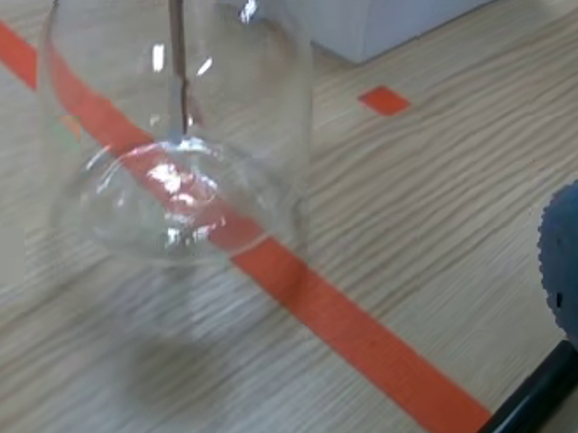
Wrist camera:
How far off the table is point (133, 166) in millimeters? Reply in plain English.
Its height is 49 millimeters.
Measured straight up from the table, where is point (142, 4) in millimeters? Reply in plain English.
Its height is 90 millimeters.
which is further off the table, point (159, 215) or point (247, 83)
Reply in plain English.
It's point (247, 83).
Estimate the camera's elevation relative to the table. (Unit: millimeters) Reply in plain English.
It's 175 millimeters up.
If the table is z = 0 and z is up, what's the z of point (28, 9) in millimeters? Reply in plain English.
Its height is 0 millimeters.
